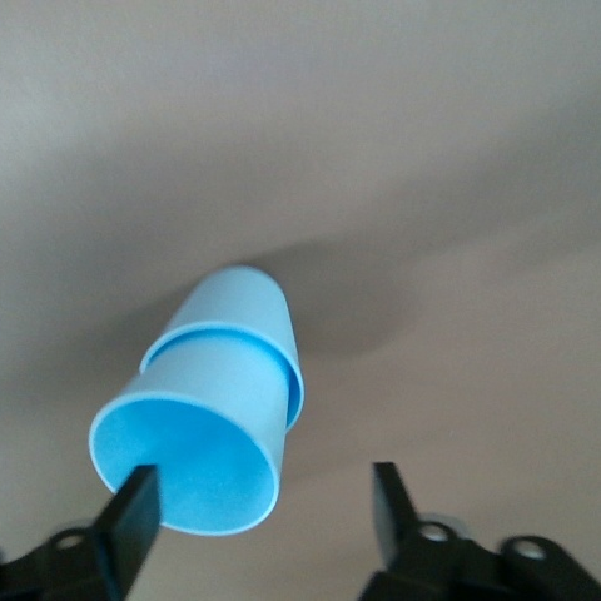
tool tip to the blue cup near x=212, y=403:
3 cm.
